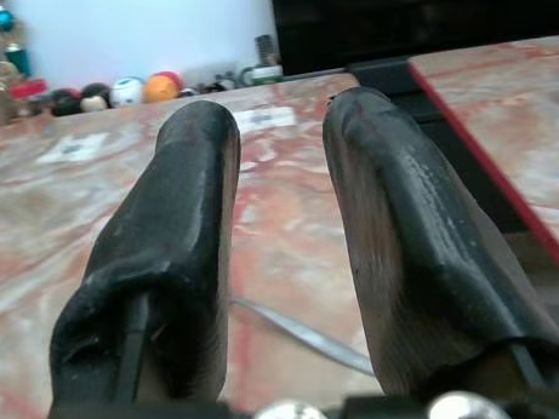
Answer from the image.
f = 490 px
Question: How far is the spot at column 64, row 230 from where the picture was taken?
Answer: About 507 mm.

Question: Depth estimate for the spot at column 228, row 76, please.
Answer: About 1392 mm.

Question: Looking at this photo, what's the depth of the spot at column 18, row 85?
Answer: About 1294 mm.

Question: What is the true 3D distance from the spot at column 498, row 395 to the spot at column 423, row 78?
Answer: About 744 mm.

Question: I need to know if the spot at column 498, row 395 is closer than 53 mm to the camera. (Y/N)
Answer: N.

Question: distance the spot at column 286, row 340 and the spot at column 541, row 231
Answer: About 211 mm.

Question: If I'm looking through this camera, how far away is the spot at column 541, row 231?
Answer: About 371 mm.

